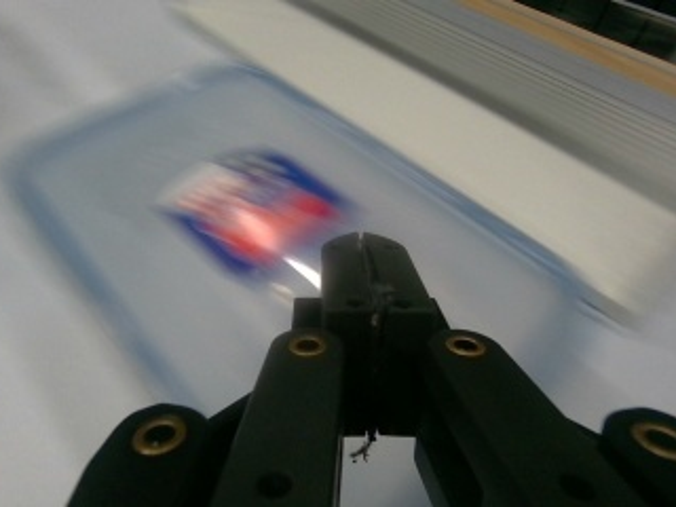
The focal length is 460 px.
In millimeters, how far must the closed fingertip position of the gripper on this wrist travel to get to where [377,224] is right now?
140

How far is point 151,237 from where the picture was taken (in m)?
0.23

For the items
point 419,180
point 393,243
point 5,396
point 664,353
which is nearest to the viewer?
point 393,243

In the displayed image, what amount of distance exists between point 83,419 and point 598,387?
0.692 ft

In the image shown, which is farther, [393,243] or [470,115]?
[470,115]

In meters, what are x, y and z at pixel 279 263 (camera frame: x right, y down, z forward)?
(-0.029, 0.005, 0.229)

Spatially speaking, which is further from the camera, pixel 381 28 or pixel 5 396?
pixel 381 28

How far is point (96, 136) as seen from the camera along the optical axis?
0.28 m

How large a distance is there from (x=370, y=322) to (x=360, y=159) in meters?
0.21

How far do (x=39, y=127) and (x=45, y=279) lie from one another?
0.419 feet

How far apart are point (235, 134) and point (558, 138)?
0.655 feet

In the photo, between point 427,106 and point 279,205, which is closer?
point 279,205

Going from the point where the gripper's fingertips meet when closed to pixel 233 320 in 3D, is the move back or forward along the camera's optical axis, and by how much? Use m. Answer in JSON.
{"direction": "forward", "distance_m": 0.094}

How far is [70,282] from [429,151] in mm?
204

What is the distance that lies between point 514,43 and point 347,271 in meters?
0.35

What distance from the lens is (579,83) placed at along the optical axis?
0.33 metres

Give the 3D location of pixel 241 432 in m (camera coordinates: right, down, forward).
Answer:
(-0.012, 0.022, 0.055)

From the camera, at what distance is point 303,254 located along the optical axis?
0.23 meters

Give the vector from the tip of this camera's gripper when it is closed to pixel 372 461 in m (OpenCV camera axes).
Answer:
(0.010, 0.071, 0.060)

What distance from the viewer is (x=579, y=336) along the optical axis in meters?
0.21

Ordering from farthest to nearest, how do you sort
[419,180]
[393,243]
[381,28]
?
[381,28], [419,180], [393,243]

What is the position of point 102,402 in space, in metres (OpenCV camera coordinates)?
(-0.094, 0.060, 0.178)

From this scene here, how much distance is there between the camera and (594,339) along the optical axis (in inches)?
8.42

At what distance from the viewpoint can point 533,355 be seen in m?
0.21

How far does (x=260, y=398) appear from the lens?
0.200 feet

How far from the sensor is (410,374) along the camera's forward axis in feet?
0.26

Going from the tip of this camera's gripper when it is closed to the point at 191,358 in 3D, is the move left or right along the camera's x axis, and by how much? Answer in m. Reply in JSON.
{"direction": "left", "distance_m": 0.066}
